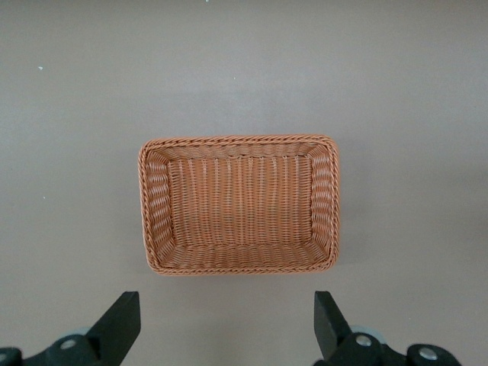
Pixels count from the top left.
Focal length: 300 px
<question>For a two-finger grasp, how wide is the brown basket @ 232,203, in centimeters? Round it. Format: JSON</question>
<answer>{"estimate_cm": 24}</answer>
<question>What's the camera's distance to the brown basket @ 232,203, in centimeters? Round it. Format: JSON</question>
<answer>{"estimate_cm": 57}</answer>
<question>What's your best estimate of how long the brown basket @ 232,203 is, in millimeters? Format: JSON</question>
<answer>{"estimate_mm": 340}</answer>
